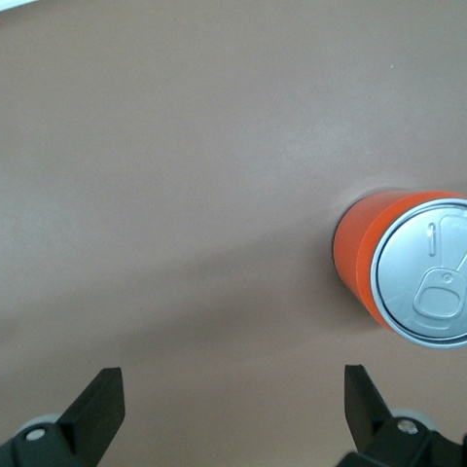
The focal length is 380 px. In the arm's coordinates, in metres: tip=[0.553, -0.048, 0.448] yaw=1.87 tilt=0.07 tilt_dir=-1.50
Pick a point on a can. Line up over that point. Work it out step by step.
Can: at (430, 260)
Spot straight below the gripper: (269, 244)
Gap right in the image ~ 0.180 m
Gap up in the image ~ 0.005 m (as if seen from straight overhead; perspective puts the point's pixel below the landing spot)
Image right, in the arm's axes = (cos(yaw), sin(yaw)) = (cos(1.87), sin(1.87)) = (-0.295, 0.956)
Image up, in the arm's axes = (-sin(yaw), cos(yaw)) = (-0.956, -0.295)
Move = gap right * image right + gap up * image up = 0.180 * (-0.295, 0.956) + 0.005 * (-0.956, -0.295) = (-0.058, 0.171) m
Target = tip + move = (0.553, -0.048) + (-0.058, 0.171) = (0.495, 0.123) m
Distance to move = sqrt((-0.058)**2 + 0.171**2) = 0.181 m
Lined up before the move (within 0.02 m)? 0.181 >= 0.02, so no
